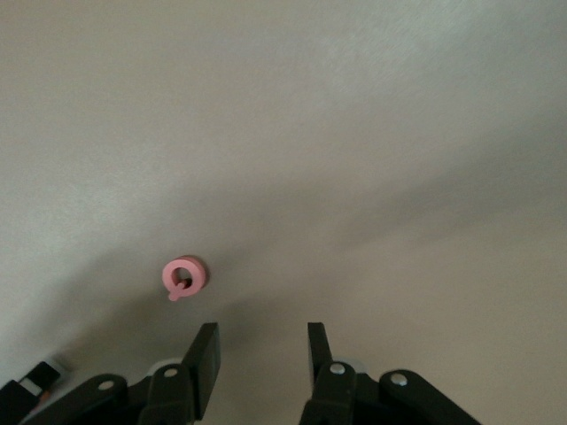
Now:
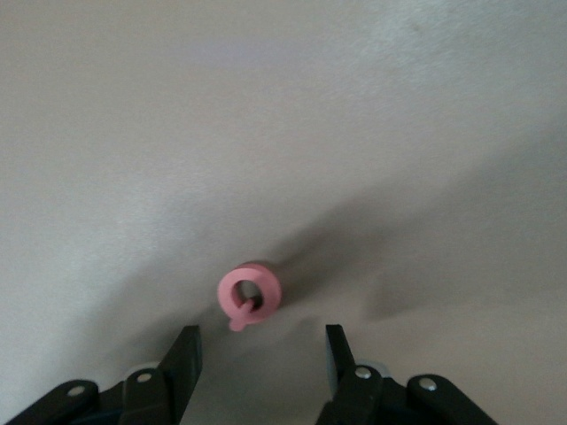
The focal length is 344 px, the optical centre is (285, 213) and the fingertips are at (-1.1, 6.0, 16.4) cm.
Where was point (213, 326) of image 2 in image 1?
[157, 296]
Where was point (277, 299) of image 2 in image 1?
[202, 281]
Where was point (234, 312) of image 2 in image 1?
[172, 288]
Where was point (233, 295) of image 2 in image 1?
[172, 277]
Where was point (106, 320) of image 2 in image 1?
[77, 288]
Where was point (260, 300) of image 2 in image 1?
[190, 282]
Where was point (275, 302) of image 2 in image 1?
[201, 283]
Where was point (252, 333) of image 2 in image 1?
[183, 302]
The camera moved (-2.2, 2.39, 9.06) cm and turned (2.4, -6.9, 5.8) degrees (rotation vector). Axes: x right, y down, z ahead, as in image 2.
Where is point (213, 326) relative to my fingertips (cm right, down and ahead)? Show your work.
In image 1: (157, 296)
Lens distortion: small
With the camera's turn undone = (157, 296) rotated by (-2.4, 6.9, -5.8) degrees = (211, 318)
Shift in y = 318 - 326 = -8 px, too small to triangulate
Depth: about 19.8 cm
Right of the camera = (x - centre x) * depth / focal length = (213 - 285) * 19.8 / 344 = -4.1 cm
Down from the camera = (y - centre y) * depth / focal length = (326 - 213) * 19.8 / 344 = 6.5 cm
Offset = (right, down, depth) - fingertips = (-4.1, 6.5, 19.8) - (-1.1, 6.0, 16.4) = (-3.0, 0.5, 3.4) cm
Between the fingers? no
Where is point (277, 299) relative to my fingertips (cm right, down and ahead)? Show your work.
In image 1: (202, 281)
Lens distortion: small
With the camera's turn undone = (202, 281) rotated by (-2.4, 6.9, -5.8) degrees = (252, 300)
Shift in x = 252 - 277 = -25 px
Pixels from centre = 252 - 285 = -33 px
Depth = (focal length * move right - pixels from centre * move ahead) / shift = (344 * (-2.2) - (-33) * 9.06) / (-25) = (-756.8 - (-298.98)) / (-25) = -457.82 / (-25) = 18.3 cm
Right of the camera = (x - centre x) * depth / focal length = (277 - 285) * 18.3 / 344 = -0.4 cm
Down from the camera = (y - centre y) * depth / focal length = (299 - 213) * 18.3 / 344 = 4.6 cm
Offset = (right, down, depth) - fingertips = (-0.4, 4.6, 18.3) - (-1.1, 6.0, 16.4) = (0.7, -1.4, 1.9) cm
Between the fingers? no
